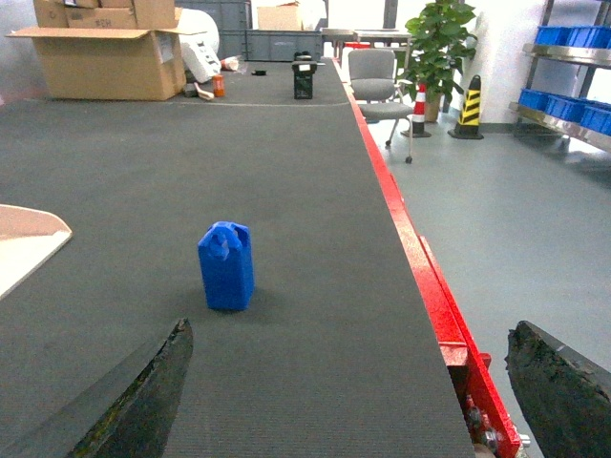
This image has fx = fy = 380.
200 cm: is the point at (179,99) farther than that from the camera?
No.
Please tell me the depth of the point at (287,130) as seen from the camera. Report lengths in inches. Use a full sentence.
In this image, the depth of the point at (287,130) is roughly 44.2 in.
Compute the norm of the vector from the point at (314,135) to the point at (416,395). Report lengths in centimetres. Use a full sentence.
Measured in 3D, the distance from the point at (314,135) to the point at (416,395) is 87.2 cm.
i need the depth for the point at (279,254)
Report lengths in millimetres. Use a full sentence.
The estimated depth of the point at (279,254) from the camera is 532 mm.
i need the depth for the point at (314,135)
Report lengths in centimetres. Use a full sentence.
The distance between the lens and the point at (314,135) is 108.6 cm.
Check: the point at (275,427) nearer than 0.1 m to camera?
No.
